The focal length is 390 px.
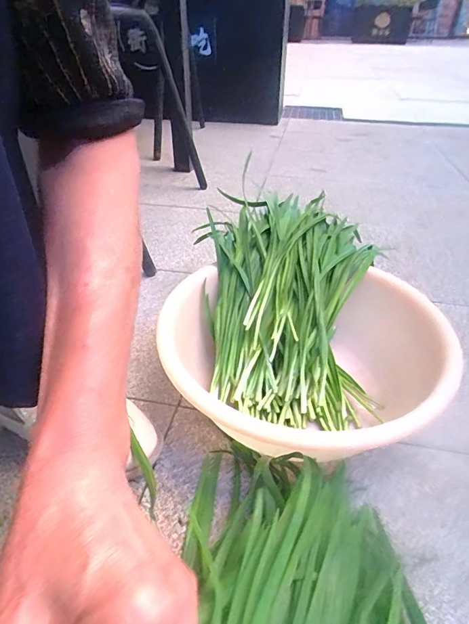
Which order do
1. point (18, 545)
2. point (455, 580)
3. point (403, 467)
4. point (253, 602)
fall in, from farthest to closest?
point (403, 467) → point (455, 580) → point (253, 602) → point (18, 545)

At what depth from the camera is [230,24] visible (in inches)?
62.55

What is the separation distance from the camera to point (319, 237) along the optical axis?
543 millimetres

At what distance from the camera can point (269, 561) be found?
0.297 m

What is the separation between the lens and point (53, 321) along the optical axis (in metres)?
0.233

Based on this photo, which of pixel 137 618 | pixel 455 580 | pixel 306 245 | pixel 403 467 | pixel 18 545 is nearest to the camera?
pixel 137 618

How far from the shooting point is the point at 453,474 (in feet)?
1.364

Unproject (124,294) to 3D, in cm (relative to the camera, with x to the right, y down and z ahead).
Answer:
(-6.8, -1.1, 24.2)

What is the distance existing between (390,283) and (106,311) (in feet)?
1.259

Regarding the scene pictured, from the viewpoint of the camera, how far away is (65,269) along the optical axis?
23.8cm

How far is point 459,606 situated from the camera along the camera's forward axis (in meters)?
0.316

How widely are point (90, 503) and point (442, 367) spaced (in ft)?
1.123

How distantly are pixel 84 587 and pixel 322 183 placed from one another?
4.038 feet

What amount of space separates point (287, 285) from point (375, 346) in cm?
13.2

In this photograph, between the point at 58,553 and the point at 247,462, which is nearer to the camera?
the point at 58,553

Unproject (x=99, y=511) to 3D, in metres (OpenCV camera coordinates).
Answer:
(-0.059, 0.087, 0.172)

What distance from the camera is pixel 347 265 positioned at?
53.3 cm

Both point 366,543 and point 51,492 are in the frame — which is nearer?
point 51,492

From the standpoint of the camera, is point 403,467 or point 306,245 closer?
point 403,467

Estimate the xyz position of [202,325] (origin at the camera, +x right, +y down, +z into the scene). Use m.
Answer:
(-0.042, 0.017, 0.514)

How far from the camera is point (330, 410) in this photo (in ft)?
1.491

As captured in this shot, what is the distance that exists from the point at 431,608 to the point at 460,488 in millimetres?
129
